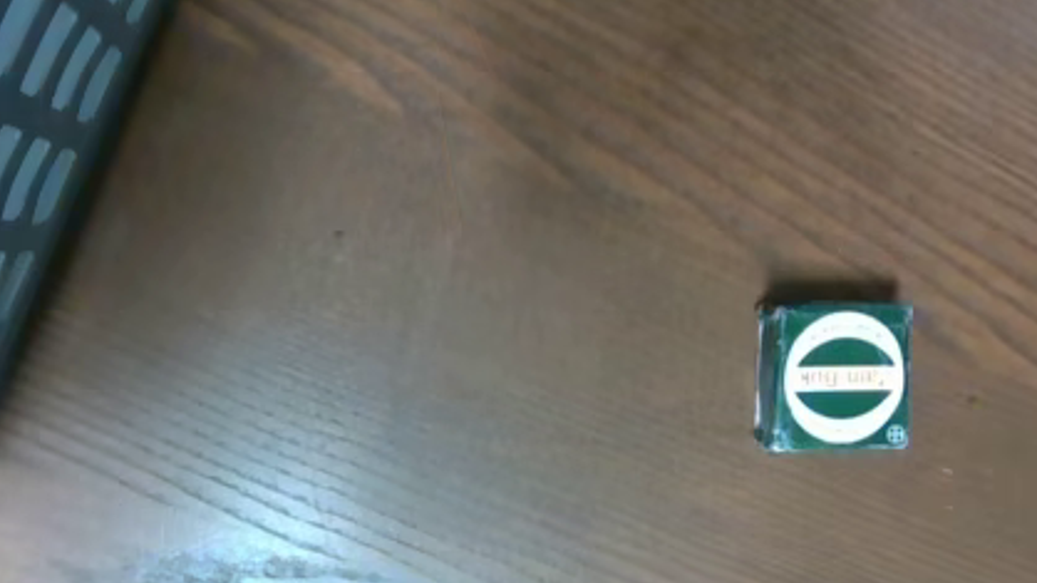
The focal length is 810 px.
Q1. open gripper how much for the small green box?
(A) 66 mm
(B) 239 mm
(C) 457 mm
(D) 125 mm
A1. A

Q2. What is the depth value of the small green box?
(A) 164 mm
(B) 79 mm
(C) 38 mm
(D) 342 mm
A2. D

